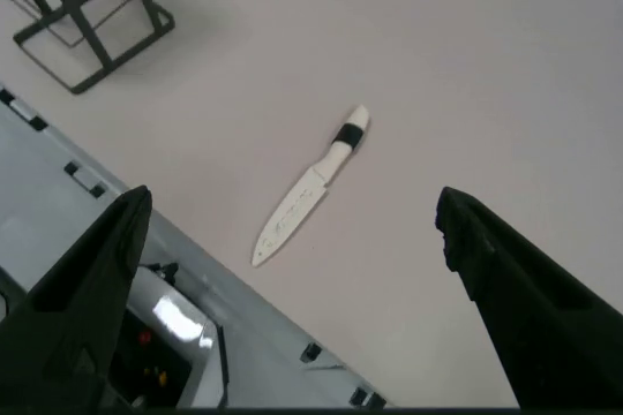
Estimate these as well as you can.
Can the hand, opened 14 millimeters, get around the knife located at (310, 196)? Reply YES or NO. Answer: NO
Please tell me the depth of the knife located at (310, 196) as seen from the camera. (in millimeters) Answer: 333 millimeters
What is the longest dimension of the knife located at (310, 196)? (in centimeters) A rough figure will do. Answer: 18 centimeters
